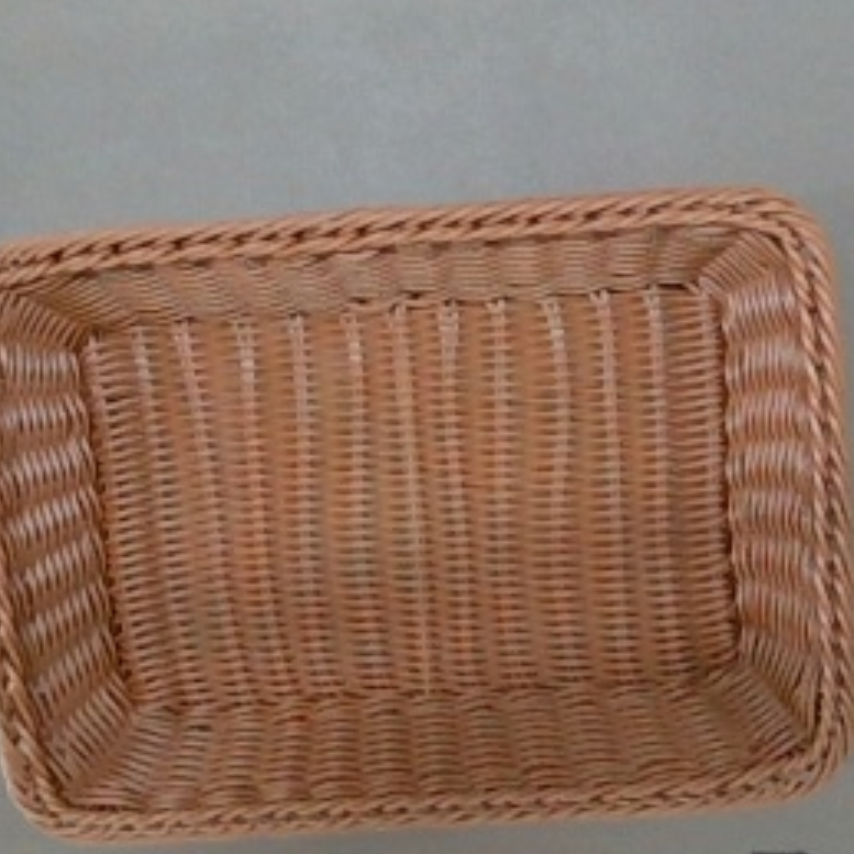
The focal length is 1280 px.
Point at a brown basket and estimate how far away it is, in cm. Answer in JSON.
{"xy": [384, 516], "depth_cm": 55.4}
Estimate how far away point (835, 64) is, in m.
0.536
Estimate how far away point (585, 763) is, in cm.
52.0
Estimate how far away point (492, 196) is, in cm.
54.5
